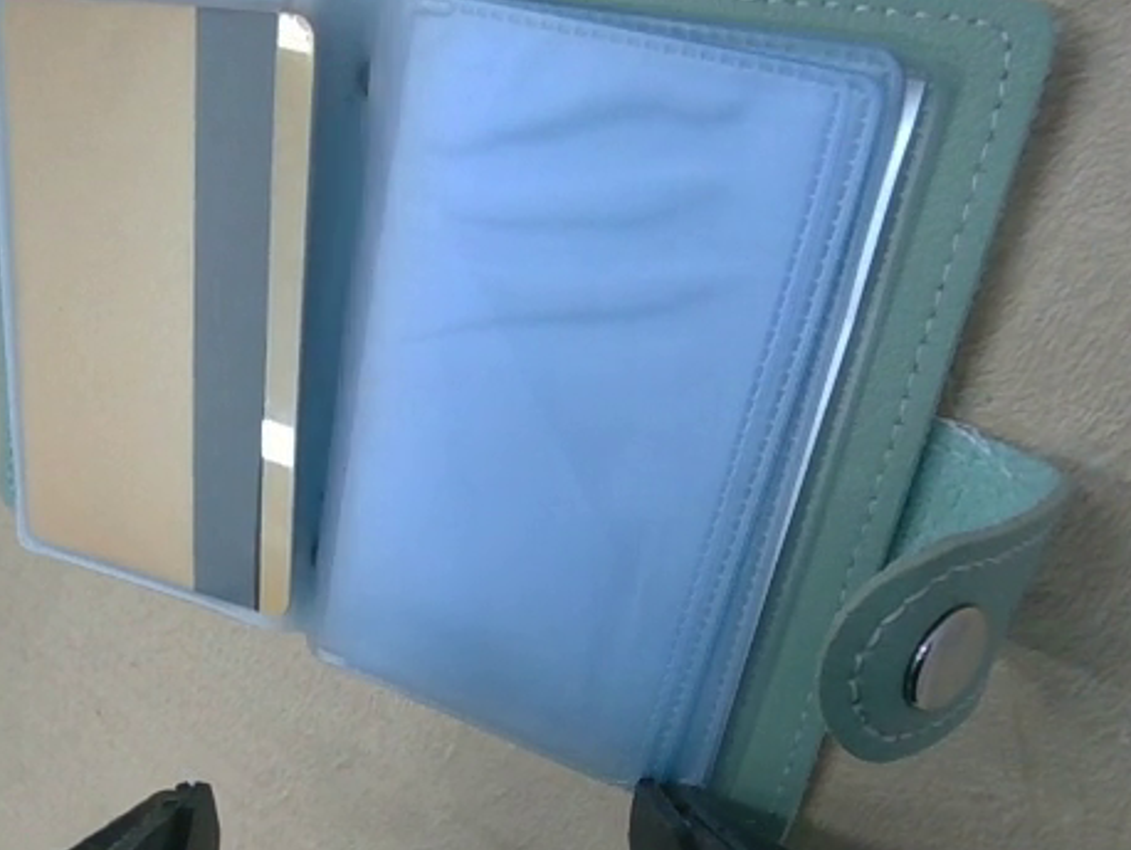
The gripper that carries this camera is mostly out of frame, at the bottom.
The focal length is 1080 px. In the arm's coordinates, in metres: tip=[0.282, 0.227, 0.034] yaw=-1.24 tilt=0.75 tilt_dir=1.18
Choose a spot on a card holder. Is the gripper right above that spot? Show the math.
Card holder: pixel (663, 161)
Where the gripper would land: (521, 760)
Offset right in the picture ≈ 0.023 m
Offset up in the picture ≈ 0.086 m
Picture right, in the arm's axes = (cos(yaw), sin(yaw)) = (cos(-1.24), sin(-1.24)) = (0.325, -0.946)
Picture up, in the arm's axes = (-sin(yaw), cos(yaw)) = (0.946, 0.325)
Move = offset right × picture right + offset up × picture up = 0.023 × (0.325, -0.946) + 0.086 × (0.946, 0.325) = (0.089, 0.006) m
New position = tip + move = (0.282, 0.227) + (0.089, 0.006) = (0.371, 0.233) m
Distance to move = √(0.089² + 0.006²) = 0.089 m
Lined up (within 0.02 m)? 0.089 ≥ 0.02, so no
